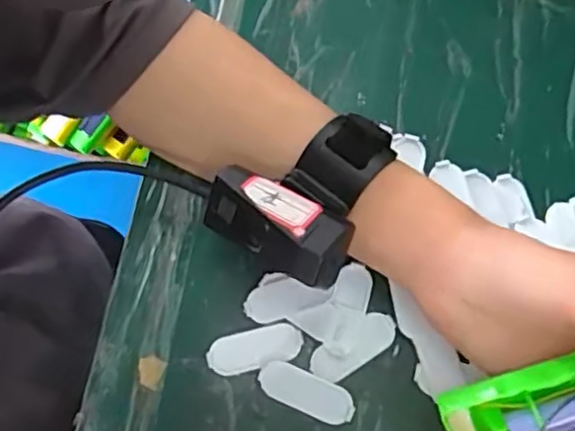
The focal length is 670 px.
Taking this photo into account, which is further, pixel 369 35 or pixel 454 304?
pixel 369 35

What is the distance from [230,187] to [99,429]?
14.6 cm

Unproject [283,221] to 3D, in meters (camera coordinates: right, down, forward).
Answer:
(-0.002, 0.003, 0.298)

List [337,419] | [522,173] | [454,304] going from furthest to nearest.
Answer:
[522,173] > [337,419] > [454,304]

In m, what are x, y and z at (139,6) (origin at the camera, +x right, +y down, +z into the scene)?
(-0.075, -0.106, 0.333)

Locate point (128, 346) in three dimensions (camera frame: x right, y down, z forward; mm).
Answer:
(-85, 70, 357)

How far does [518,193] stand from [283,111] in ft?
0.480

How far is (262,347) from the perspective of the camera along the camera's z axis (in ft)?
1.163

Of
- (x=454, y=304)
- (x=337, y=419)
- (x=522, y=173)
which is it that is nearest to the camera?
(x=454, y=304)

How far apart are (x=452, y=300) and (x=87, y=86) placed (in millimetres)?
219

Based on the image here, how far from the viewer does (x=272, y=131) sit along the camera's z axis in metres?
0.329

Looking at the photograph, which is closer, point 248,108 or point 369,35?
point 248,108

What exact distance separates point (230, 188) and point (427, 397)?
152 mm

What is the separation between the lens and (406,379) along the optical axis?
35.4 cm

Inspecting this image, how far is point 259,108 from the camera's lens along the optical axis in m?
0.328

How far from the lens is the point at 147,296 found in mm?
365

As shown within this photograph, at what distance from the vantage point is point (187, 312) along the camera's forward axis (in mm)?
362

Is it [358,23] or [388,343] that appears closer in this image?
[388,343]

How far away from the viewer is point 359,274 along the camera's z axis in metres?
0.367

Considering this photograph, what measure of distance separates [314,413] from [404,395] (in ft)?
0.159

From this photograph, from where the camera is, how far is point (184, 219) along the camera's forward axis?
0.375 meters

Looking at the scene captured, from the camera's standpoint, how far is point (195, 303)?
0.363m

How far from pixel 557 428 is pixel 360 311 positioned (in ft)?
0.378
